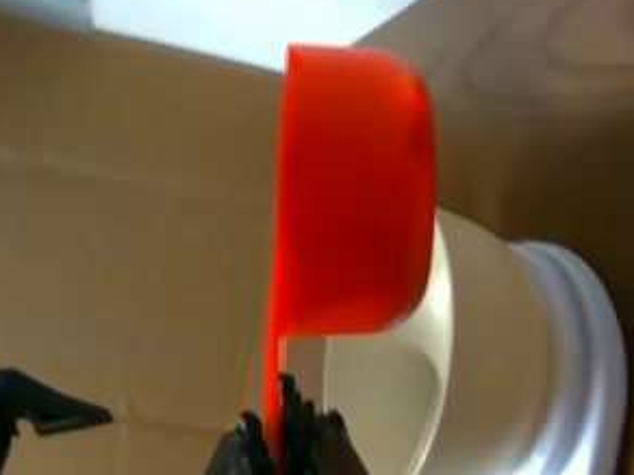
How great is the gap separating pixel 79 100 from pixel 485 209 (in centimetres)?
77.2

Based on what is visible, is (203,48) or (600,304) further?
(203,48)

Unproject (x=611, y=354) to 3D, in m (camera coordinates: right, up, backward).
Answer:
(0.138, -0.055, -0.345)

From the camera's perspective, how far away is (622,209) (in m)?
0.38

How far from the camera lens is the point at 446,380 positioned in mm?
308

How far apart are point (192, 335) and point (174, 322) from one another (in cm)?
3.6

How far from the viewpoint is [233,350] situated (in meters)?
1.17

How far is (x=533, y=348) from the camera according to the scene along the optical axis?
1.110ft

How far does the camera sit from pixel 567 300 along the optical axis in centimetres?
35.8

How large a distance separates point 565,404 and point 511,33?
29.7 cm

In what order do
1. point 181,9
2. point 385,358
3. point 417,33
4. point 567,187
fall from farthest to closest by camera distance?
point 181,9 → point 417,33 → point 385,358 → point 567,187

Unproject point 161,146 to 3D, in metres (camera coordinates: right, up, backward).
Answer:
(-0.250, 0.147, -1.117)

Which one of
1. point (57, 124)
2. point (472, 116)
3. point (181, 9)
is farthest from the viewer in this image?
point (57, 124)

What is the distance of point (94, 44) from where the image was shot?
1.08 metres

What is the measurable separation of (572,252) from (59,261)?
883 millimetres

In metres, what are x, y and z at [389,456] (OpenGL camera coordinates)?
(0.042, -0.128, -0.419)

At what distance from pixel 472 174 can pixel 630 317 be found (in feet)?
0.68

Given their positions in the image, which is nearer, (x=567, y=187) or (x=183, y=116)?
(x=567, y=187)

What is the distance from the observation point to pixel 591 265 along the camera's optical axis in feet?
1.30

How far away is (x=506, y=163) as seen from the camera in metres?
0.50

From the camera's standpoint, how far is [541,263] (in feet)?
1.25

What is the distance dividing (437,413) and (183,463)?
944 millimetres

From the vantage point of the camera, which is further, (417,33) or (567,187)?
(417,33)
